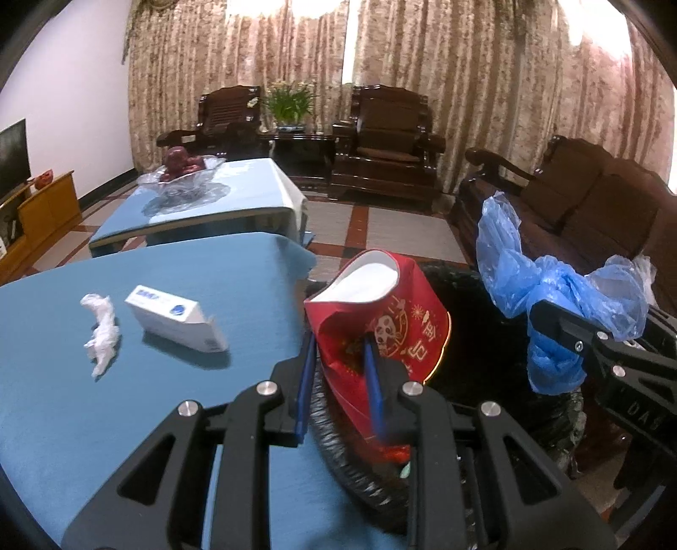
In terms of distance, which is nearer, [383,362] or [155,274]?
[383,362]

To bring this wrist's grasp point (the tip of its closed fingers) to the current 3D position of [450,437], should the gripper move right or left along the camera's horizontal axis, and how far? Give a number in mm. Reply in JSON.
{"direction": "right", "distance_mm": 29}

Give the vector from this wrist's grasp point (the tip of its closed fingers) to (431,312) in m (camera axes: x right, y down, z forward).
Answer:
(0.053, -0.014, 0.013)

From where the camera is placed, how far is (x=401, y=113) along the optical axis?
1.987 metres

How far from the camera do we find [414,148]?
206.3cm

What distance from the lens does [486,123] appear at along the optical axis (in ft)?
6.527

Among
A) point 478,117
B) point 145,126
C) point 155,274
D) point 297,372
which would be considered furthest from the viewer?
point 145,126

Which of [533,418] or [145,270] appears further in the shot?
[145,270]

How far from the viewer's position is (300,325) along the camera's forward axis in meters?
0.319

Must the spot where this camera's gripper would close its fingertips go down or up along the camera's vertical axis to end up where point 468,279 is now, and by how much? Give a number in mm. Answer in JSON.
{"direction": "up", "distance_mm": 32}

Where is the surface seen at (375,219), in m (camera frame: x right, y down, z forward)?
(0.237, -0.387, 1.721)

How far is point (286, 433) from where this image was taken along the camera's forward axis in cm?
6.3

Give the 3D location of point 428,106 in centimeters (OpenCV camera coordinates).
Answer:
(85.9, -165.0, 201.5)

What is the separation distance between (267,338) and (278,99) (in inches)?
81.92

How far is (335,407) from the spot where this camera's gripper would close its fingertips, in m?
0.102

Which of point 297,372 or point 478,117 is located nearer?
point 297,372

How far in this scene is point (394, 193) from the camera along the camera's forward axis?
185.6 centimetres

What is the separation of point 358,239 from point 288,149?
118.9cm

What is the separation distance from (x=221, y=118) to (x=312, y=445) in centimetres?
287.3

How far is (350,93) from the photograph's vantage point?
1.997m

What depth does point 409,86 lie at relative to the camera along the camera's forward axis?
1.949m

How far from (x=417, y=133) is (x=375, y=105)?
46.5cm

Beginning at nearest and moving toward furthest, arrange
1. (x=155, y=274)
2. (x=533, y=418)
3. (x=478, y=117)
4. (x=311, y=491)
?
(x=311, y=491)
(x=533, y=418)
(x=155, y=274)
(x=478, y=117)

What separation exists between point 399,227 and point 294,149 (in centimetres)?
115.9

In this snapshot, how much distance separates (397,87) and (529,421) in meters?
2.624

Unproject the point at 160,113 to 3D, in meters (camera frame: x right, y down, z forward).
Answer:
(-2.303, -2.093, 2.226)

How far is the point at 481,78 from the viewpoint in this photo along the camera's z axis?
5.639 ft
